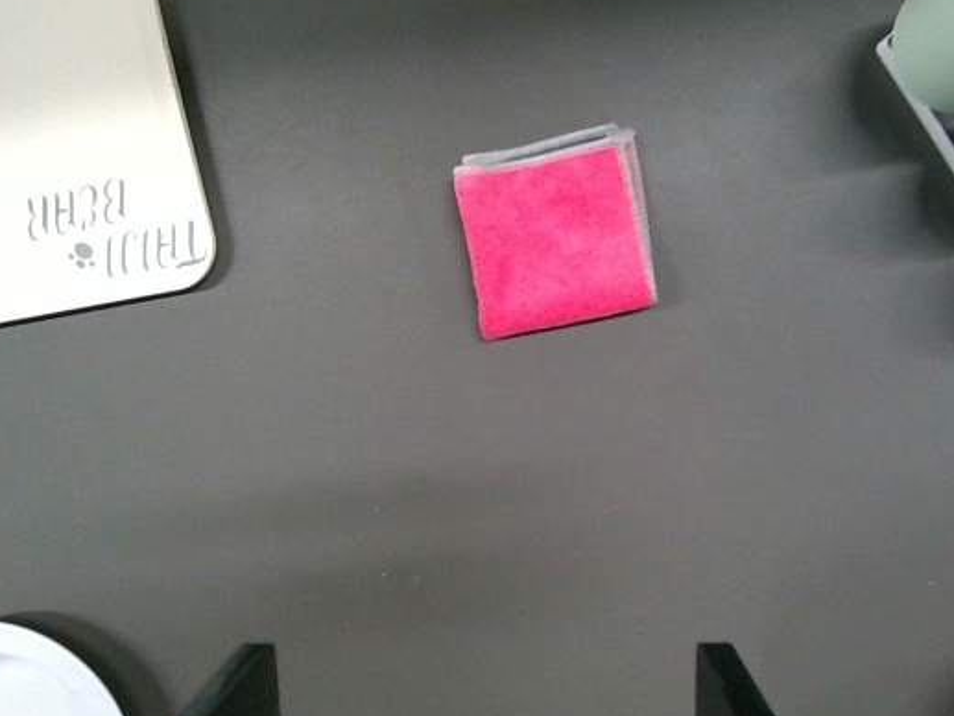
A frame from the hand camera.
Query: How broad is the pink cloth at [558, 237] (inches)? Digits only.
Result: 4.5
Query: Which is at a greater distance from the camera, the pink cloth at [558, 237] or the plate at [17, 707]?
Result: plate
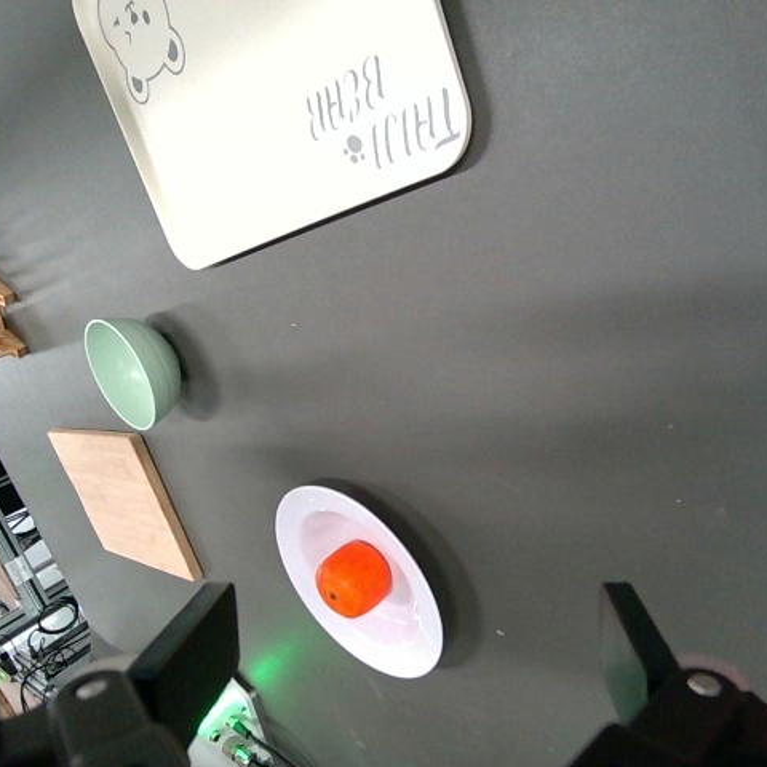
Query: How broad is the orange at [352, 579] (inches)? Digits only.
Result: 2.7
Query: Which is at a greater distance from the camera, the plate at [398, 638] or the cutting board at [111, 467]?
Result: cutting board
